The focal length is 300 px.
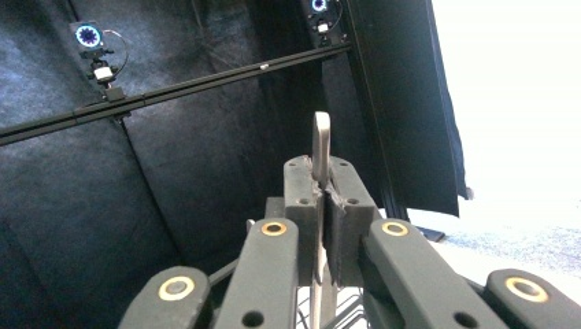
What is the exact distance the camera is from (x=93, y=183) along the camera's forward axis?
0.93 m

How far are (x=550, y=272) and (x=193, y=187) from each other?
4.604 ft

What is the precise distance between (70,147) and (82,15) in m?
0.40

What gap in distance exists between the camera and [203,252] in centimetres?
114.0

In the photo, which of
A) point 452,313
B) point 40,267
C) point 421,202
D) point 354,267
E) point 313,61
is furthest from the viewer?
point 421,202

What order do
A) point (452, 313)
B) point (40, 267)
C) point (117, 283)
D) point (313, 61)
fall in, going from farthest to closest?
1. point (313, 61)
2. point (117, 283)
3. point (40, 267)
4. point (452, 313)

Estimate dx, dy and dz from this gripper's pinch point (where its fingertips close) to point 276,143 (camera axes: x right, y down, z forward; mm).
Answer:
(-63, -98, 1155)

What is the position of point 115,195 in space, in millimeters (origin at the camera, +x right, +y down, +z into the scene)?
(-568, 102, 971)

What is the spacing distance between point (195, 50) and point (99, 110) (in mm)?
400

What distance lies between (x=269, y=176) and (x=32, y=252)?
2.614ft

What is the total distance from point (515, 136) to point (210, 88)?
1.50 metres

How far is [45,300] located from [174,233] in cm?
39.3

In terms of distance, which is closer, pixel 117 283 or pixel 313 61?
pixel 117 283

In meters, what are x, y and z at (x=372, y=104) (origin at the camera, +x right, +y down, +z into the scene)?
(0.390, -0.278, 1.391)

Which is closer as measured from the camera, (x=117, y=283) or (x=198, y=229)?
(x=117, y=283)

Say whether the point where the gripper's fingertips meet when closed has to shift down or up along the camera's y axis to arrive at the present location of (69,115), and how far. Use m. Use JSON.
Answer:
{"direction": "up", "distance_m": 0.145}

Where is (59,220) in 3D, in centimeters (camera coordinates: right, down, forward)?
(-67.8, 16.5, 87.3)

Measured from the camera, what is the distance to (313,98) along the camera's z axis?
1.38 m

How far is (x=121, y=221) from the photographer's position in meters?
0.98

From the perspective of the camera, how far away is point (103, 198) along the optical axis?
94.8cm

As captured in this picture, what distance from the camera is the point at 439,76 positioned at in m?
1.18

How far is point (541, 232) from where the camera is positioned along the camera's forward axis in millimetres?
1352

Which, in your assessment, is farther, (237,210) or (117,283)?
(237,210)

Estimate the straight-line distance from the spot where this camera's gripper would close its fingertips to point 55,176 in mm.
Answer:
1033

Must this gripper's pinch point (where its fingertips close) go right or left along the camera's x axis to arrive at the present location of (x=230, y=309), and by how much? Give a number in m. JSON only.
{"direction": "left", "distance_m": 0.019}

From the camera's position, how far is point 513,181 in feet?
5.19

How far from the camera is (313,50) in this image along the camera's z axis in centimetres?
126.2
